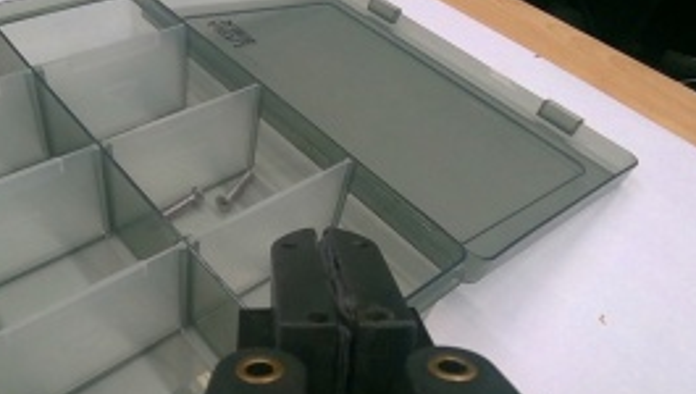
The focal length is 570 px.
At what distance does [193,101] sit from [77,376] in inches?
5.37

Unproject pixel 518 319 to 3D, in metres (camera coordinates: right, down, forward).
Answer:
(0.060, 0.044, 0.211)

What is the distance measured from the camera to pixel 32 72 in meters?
0.19

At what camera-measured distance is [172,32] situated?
22.4 centimetres

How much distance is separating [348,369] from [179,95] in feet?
0.65

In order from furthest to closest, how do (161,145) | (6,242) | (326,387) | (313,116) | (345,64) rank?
(345,64) > (313,116) > (161,145) > (6,242) > (326,387)

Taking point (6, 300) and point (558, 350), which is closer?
point (6, 300)

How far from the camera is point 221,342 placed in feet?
0.53

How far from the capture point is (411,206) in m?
0.18

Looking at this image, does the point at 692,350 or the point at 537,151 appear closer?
the point at 692,350

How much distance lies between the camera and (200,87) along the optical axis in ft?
0.79

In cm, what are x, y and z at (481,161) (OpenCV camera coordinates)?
(5.9, -1.5, 26.9)

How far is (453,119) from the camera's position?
288 mm

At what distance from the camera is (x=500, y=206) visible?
0.25 m

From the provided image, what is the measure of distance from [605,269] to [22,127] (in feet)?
0.75

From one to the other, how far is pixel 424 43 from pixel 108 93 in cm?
18.2

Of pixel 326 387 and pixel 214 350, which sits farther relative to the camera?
pixel 214 350

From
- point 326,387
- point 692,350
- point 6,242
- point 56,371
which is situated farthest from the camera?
point 692,350

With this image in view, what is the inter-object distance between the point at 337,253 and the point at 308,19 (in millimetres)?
261

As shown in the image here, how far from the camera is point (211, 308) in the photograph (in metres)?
0.15

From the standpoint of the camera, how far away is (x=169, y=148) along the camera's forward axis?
19.3cm

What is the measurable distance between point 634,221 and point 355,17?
0.18 metres

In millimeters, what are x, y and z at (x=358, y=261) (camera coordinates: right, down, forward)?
(2, 11, 97)
